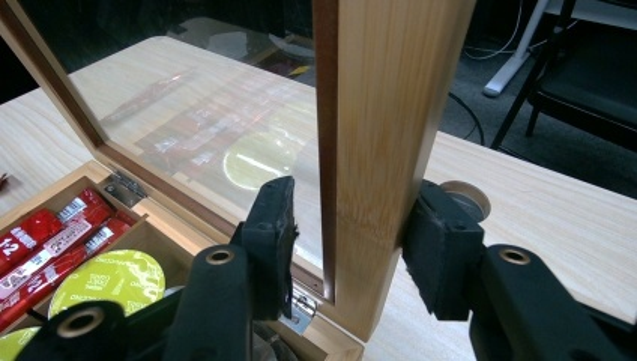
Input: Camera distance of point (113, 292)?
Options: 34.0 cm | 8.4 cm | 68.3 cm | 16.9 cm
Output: 16.9 cm
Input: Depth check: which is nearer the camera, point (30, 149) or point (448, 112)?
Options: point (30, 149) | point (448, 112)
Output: point (30, 149)
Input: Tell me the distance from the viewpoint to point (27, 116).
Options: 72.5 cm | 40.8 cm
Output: 40.8 cm
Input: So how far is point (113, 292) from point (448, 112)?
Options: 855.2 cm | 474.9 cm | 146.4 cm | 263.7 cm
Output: 146.4 cm
